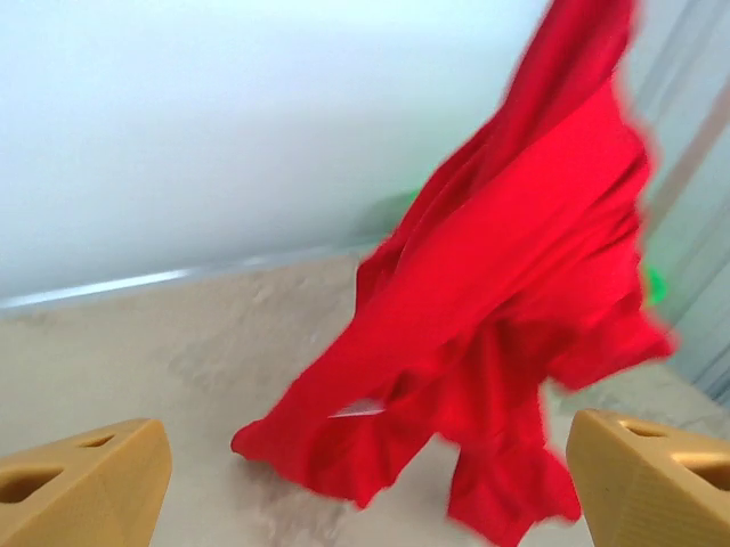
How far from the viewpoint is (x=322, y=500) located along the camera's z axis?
1.358 feet

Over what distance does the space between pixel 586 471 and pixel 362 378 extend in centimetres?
17.3

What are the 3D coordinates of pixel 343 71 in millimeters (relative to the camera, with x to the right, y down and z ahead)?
(-24, -294, 652)

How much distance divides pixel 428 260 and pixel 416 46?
575 millimetres

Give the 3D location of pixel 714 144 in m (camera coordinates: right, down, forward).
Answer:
(0.507, -0.181, 0.629)

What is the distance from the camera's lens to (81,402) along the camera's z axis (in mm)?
446

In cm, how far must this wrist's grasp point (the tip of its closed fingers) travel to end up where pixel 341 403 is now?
17.9

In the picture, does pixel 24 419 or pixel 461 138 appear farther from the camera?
pixel 461 138

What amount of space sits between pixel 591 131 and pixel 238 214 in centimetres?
59.9

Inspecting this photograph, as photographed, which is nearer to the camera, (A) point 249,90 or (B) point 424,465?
(B) point 424,465

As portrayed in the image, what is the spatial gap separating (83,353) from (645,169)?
54.5 cm

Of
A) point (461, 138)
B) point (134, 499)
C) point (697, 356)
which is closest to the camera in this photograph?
point (134, 499)

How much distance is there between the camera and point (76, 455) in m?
0.074

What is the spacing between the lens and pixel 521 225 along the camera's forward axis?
21.3cm

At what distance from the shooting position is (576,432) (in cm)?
9.1

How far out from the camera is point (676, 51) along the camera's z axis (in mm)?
648

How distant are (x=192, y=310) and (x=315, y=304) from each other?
0.162m

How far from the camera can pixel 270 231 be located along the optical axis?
2.529 ft

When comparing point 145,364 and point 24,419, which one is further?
point 145,364

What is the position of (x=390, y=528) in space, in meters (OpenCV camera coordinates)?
(0.028, 0.237, 0.405)

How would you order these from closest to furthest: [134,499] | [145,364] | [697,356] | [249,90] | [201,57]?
[134,499]
[145,364]
[201,57]
[249,90]
[697,356]

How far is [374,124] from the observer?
737 mm

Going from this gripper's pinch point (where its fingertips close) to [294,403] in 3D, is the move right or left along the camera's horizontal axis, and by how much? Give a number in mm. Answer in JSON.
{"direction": "left", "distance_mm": 42}

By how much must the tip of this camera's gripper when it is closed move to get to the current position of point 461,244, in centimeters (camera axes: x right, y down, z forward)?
(4.9, -4.7, 12.7)

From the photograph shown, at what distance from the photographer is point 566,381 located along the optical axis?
24.6 centimetres

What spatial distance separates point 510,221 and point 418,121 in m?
0.612

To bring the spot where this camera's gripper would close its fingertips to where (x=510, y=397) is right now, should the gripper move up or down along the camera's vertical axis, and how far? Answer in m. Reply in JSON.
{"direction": "down", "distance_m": 0.042}
